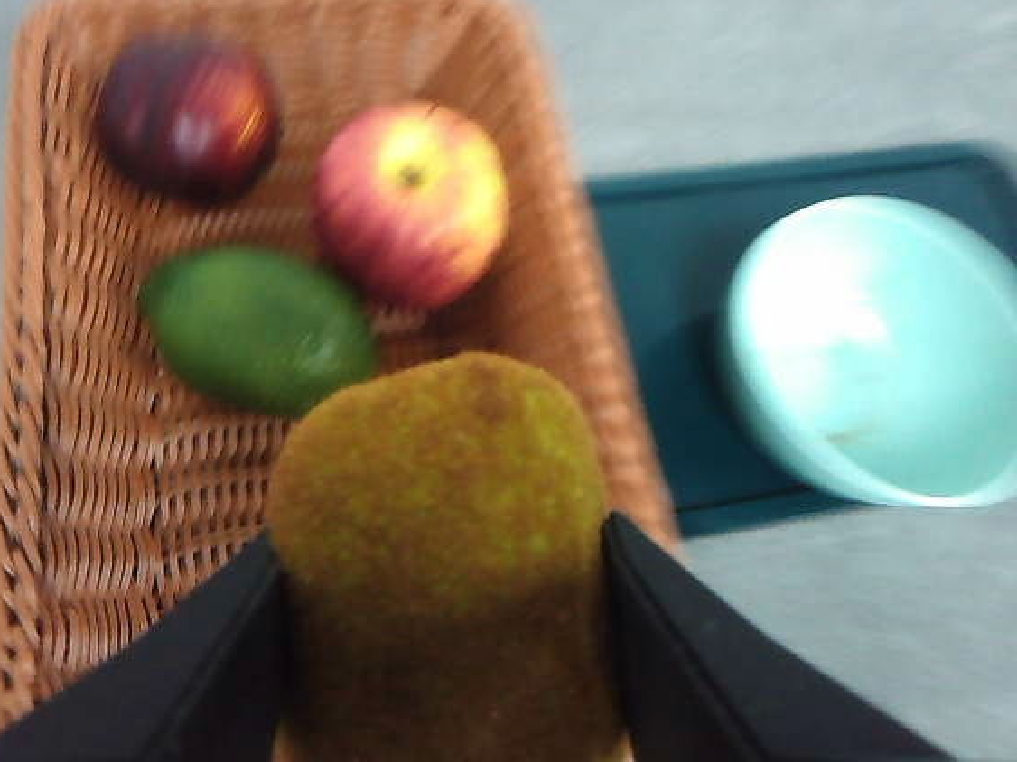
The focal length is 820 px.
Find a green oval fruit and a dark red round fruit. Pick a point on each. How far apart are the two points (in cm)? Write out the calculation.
Green oval fruit: at (259, 325), depth ≈ 26.5 cm
Dark red round fruit: at (190, 116), depth ≈ 28.8 cm
Gap across the image ≈ 7.9 cm
Depth gap = 28.8 − 26.5 = 2.3 cm
Distance = √(gap across the image² + depth gap²) = √(7.9² + 2.3²) = 8.2 cm
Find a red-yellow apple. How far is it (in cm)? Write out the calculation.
Pixel: (410, 204)
Edge pixels: (411, 103), (411, 306)
Span in pixels = 306 − 103 = 203 px
Actual span ≈ 7.2 cm
Depth = focal length × actual span / span in pixels = 820 × 7.2 / 203 = 29.1 cm
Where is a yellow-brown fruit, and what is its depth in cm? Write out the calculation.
Pixel: (445, 542)
Edge pixels: (289, 583), (598, 560)
Span in pixels = √((598 − 289)² + (583 − 560)²) = 310 px
Actual span ≈ 3.8 cm
Depth = focal length × actual span / span in pixels = 820 × 3.8 / 310 = 10.1 cm
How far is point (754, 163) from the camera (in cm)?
39.7
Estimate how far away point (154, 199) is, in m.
0.33
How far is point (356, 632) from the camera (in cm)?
9.5
